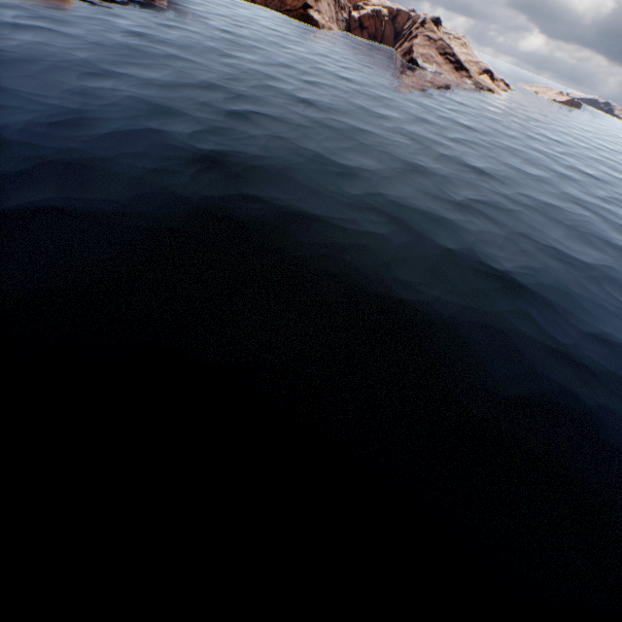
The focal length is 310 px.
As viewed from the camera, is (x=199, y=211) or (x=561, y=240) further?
(x=561, y=240)

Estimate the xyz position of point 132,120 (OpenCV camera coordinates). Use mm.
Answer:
(-11325, -12066, 19750)

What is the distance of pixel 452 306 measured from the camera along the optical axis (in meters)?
15.3

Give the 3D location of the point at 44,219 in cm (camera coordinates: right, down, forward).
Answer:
(-1048, -361, 1222)

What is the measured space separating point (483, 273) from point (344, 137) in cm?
1857

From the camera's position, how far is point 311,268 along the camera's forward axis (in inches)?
570

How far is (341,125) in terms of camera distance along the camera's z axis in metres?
30.7

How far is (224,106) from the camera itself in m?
25.8

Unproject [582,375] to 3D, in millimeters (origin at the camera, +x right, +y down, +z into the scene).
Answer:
(12542, 2984, 14359)

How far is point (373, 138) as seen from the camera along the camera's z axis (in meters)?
30.6

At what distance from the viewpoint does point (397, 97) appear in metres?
48.0

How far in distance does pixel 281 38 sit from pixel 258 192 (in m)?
59.0

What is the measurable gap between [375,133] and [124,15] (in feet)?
115

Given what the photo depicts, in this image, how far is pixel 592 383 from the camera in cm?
1417

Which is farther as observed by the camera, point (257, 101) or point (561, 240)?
point (257, 101)

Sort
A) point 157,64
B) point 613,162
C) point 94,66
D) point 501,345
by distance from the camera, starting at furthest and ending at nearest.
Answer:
point 613,162 → point 157,64 → point 94,66 → point 501,345

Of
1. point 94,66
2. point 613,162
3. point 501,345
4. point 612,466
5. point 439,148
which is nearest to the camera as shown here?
point 612,466

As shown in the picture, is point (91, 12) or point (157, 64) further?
point (91, 12)

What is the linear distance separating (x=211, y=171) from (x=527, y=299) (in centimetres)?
1951

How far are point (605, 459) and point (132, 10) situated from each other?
64.1 meters

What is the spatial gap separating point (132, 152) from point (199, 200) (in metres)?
5.55

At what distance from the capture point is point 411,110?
145 feet

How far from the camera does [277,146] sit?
23.1 metres
